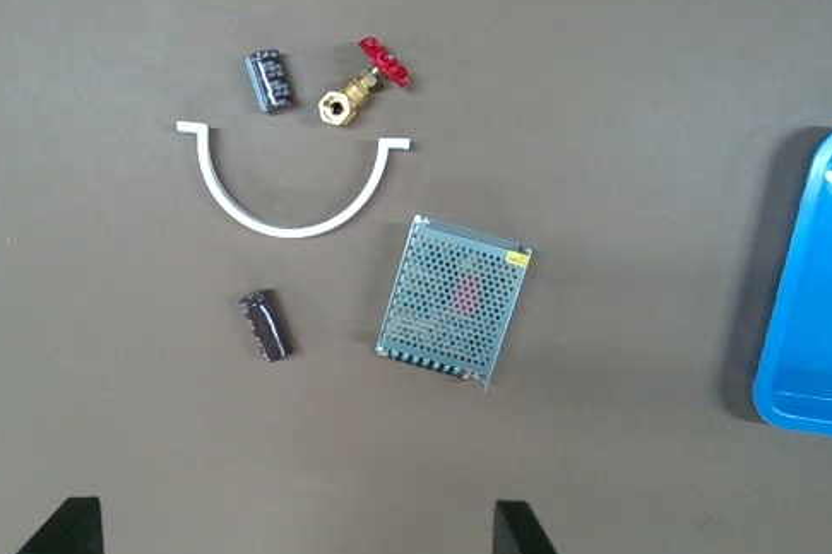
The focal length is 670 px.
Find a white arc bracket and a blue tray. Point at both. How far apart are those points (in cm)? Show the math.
White arc bracket: at (199, 129), depth ≈ 56.1 cm
Blue tray: at (819, 377), depth ≈ 59.4 cm
Gap across the image ≈ 59.2 cm
Depth gap = 59.4 - 56.1 = 3.3 cm
Distance = √(gap across the image² + depth gap²) = √(59.2² + 3.3²) = 59.3 cm
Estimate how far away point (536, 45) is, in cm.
55.9
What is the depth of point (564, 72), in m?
0.562
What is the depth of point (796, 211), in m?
0.559
